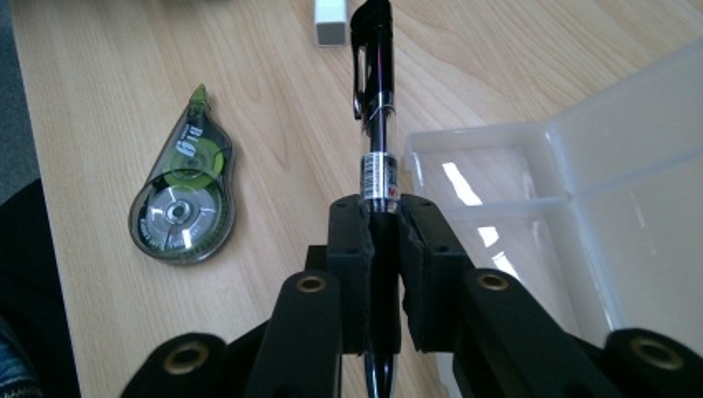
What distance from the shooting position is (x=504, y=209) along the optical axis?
187 millimetres

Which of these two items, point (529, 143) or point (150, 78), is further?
point (150, 78)

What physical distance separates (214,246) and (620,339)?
159 mm

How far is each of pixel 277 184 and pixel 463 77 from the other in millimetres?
129

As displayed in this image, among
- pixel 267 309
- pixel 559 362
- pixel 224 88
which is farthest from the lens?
pixel 224 88

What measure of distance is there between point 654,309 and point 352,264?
17.3cm

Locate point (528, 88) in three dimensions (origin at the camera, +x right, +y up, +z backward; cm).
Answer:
(10.6, 6.6, -21.5)

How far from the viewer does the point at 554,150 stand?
0.199 m

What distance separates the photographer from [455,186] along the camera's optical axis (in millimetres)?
192

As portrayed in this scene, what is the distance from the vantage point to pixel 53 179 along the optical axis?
196mm

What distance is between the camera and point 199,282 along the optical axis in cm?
17.5

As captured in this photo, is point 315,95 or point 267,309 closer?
point 267,309

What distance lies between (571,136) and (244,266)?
19.1 centimetres

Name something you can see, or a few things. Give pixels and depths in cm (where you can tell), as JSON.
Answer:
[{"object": "correction tape dispenser", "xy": [183, 194], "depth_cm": 17.7}, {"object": "pen", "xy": [375, 125], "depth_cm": 11.1}, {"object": "white stick", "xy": [332, 20], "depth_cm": 21.0}, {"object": "clear plastic case", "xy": [579, 191]}]

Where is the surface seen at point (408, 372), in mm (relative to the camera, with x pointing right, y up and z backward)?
(26, -77, -160)

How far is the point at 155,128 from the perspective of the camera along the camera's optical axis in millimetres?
208

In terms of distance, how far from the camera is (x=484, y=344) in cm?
6.1

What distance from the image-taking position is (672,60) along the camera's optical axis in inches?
8.70
